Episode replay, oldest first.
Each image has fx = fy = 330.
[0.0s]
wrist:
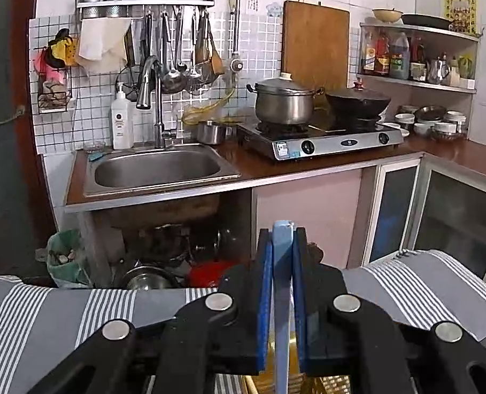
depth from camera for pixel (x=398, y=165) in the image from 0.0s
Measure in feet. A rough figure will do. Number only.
5
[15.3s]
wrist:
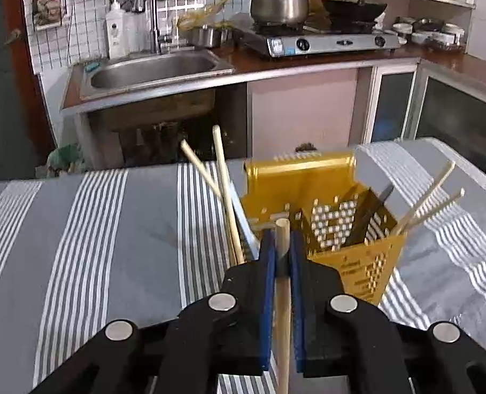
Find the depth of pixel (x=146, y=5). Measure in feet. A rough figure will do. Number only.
4
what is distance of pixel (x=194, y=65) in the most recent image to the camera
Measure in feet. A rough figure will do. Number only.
4
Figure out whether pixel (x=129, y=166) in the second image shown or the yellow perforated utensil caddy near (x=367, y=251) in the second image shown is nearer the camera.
yellow perforated utensil caddy near (x=367, y=251) in the second image shown
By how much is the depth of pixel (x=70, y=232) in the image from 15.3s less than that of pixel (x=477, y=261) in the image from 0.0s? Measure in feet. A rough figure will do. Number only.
3
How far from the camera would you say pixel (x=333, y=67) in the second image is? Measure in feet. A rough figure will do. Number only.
4
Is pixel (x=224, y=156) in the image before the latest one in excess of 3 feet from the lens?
yes
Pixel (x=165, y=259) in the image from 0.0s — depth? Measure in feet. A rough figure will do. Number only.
5
